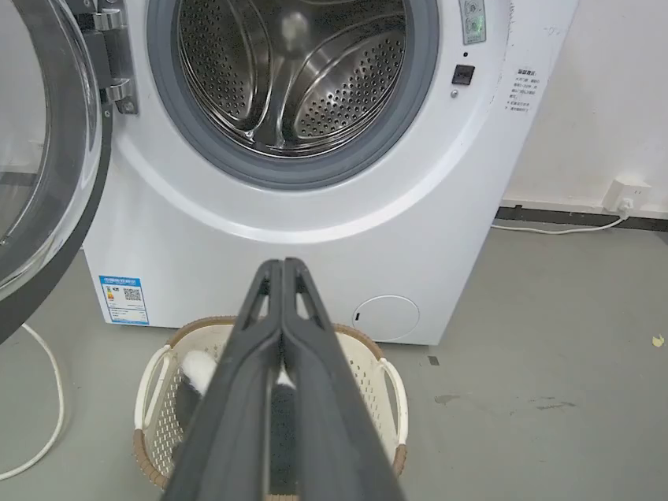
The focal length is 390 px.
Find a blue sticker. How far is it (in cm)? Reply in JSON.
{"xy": [123, 287], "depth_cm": 64.0}
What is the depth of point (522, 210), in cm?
113.3
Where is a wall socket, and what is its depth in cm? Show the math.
Pixel: (627, 187)
Endpoints: (608, 187), (643, 205)
Size in pixels = sqrt((643 - 608)^2 + (205 - 187)^2) = 39 px
Actual size ≈ 11.3 cm
Depth = focal length * actual size / size in pixels = 390 * 11.3 / 39 = 113.0 cm
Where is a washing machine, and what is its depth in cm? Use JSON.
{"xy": [249, 118], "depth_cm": 85.0}
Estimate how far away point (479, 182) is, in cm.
50.8
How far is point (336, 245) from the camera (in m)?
0.574
